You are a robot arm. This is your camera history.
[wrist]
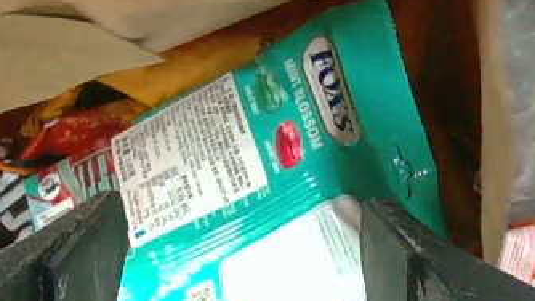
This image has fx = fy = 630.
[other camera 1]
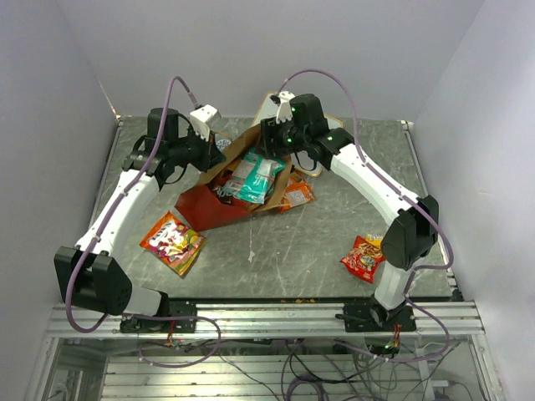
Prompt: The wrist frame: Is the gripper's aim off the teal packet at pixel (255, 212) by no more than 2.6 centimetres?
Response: No

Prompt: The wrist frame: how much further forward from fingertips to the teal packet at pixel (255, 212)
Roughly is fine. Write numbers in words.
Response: Four centimetres

